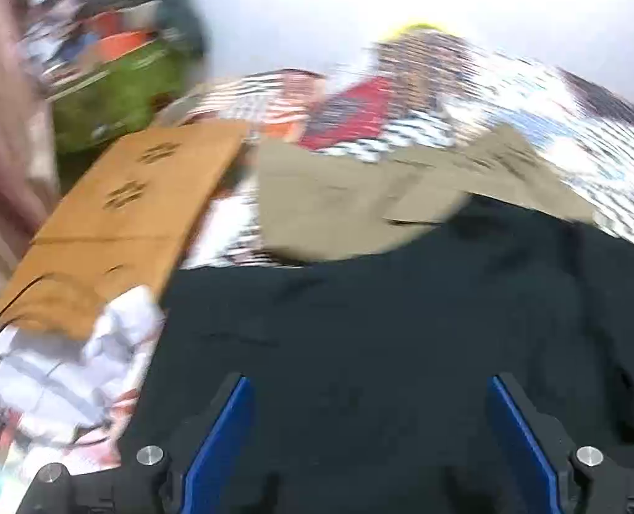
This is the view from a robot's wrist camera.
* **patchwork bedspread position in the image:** 585,118
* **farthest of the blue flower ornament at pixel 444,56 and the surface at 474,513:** Not found.
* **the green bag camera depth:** 46.6 in.
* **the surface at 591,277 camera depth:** 8.5 in.
